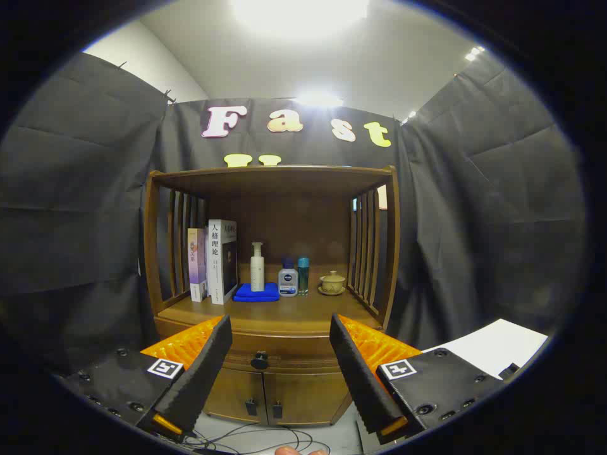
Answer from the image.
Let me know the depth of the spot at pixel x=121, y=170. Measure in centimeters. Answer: 66.3
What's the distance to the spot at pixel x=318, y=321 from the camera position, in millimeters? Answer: 432
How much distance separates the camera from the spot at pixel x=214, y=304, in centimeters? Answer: 48.1
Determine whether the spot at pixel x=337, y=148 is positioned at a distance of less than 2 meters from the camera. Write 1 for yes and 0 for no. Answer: 1
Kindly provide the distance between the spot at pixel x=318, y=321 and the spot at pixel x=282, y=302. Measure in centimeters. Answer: 15.2
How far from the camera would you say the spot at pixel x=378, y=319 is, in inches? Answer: 15.9
